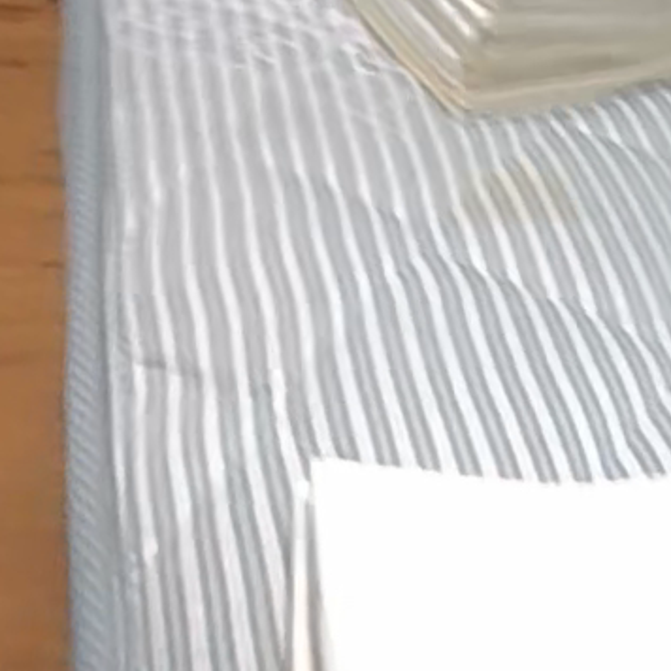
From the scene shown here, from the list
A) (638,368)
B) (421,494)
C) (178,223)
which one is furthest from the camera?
(178,223)

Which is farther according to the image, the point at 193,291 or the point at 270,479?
the point at 193,291

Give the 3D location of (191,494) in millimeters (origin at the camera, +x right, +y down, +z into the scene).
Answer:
(-44, 49, 394)

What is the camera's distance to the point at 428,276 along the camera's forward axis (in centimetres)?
44.6

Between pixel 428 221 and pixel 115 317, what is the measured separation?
0.394ft

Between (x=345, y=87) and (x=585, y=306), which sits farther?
(x=345, y=87)

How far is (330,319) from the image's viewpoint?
43.2 centimetres

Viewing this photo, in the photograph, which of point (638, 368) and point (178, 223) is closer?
point (638, 368)

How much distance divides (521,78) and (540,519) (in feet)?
0.707

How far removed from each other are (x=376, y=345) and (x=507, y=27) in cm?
15.1

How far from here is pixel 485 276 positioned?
44.2 cm

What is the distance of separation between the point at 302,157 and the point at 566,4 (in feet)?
0.414

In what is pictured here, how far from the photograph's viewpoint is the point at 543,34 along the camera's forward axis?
49.0 centimetres

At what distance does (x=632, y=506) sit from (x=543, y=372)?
2.69 inches

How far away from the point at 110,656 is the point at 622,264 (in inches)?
8.78

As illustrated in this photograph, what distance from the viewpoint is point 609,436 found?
0.398m

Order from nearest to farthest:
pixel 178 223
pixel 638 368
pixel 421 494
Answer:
pixel 421 494
pixel 638 368
pixel 178 223

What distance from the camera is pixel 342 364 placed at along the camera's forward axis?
421mm

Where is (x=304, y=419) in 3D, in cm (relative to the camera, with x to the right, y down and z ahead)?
(-1.0, 2.7, 40.6)

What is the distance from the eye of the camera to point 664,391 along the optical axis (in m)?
0.414

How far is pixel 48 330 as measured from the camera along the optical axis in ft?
4.617

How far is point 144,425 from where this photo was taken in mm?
417

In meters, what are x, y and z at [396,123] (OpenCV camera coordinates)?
(0.025, -0.088, 0.497)
